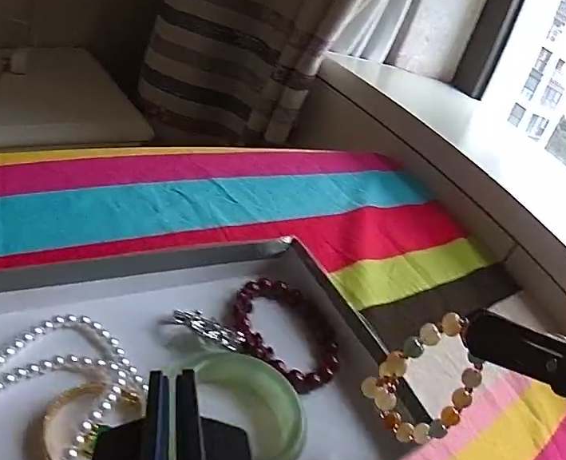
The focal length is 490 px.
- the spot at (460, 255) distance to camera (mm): 509
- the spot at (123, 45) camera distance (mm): 1070
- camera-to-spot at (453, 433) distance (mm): 306
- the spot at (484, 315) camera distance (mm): 198
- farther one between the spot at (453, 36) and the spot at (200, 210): spot at (453, 36)
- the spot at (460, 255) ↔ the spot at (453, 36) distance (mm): 598
